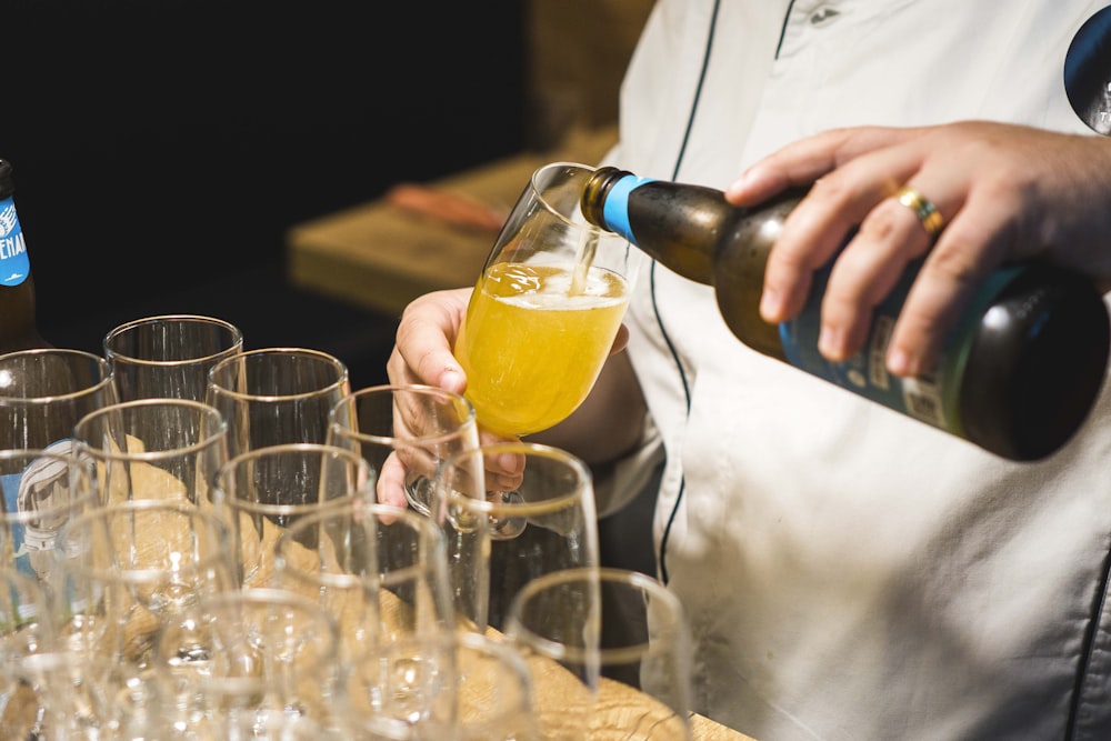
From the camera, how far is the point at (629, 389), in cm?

120.6cm

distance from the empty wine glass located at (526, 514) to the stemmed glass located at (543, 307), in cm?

22.3cm

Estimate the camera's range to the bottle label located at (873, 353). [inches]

28.9in

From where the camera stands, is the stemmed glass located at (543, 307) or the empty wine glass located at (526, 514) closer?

The empty wine glass

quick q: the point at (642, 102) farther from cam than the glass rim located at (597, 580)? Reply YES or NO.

YES

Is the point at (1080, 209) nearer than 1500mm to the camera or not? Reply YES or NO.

YES

